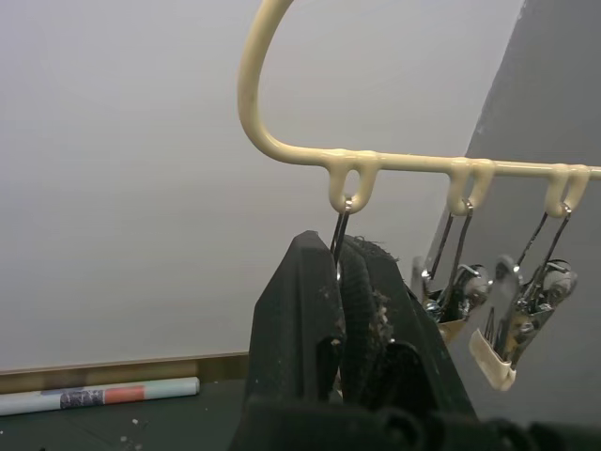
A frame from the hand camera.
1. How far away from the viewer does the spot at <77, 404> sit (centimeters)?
About 84.3 cm
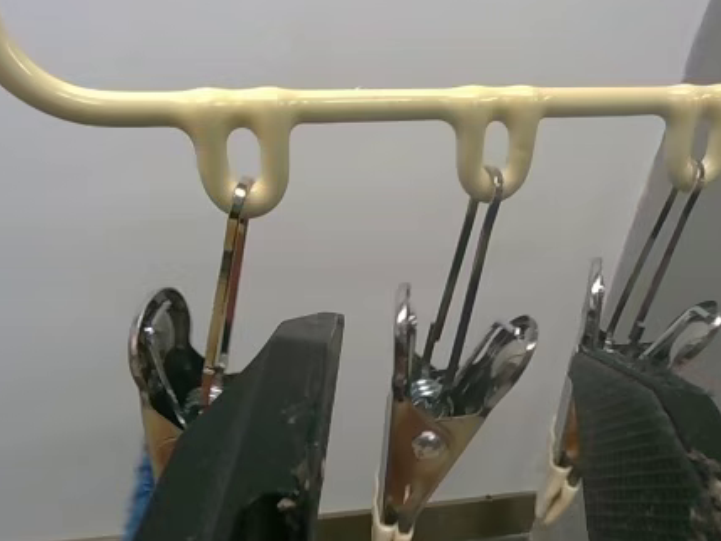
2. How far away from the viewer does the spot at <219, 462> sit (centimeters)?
About 6.8 cm
